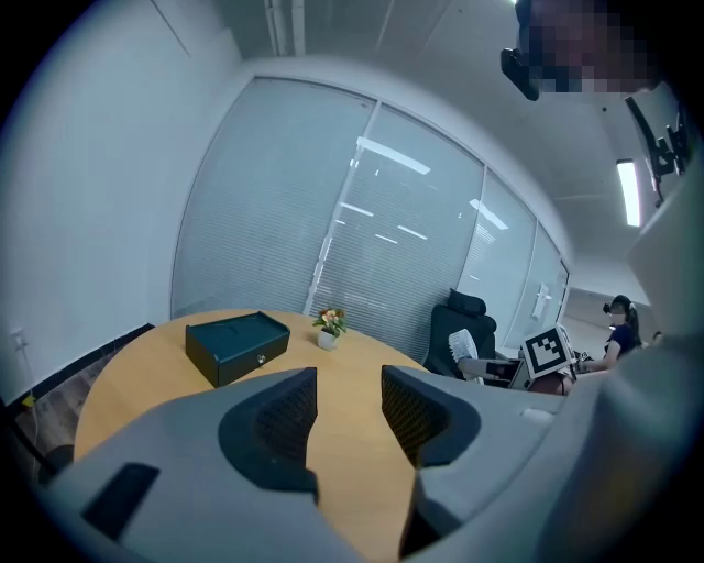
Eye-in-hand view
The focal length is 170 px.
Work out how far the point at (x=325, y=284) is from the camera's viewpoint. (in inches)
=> 42.7 in
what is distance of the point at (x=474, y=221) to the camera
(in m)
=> 1.199 m
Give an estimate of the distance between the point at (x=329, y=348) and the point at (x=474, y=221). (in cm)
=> 150.9 cm
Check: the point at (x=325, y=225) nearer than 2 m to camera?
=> yes
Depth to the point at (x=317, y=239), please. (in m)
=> 1.034 m
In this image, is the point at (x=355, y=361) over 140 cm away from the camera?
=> no
